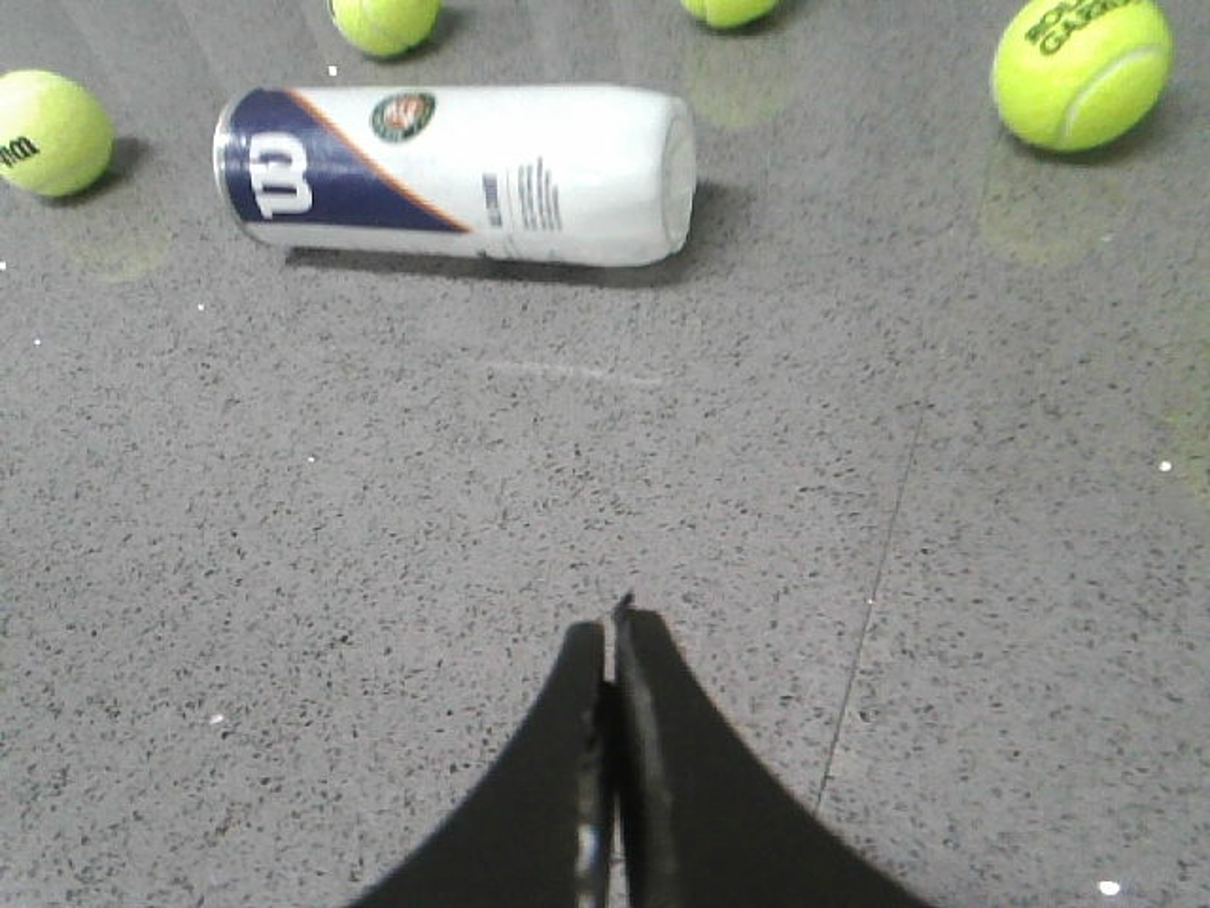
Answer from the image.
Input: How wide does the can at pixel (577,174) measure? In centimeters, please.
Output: 6.7 centimeters, roughly.
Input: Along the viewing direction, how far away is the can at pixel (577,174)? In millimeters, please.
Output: I'd estimate 348 millimeters.
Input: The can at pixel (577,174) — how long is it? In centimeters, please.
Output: It's about 20.5 centimeters long.
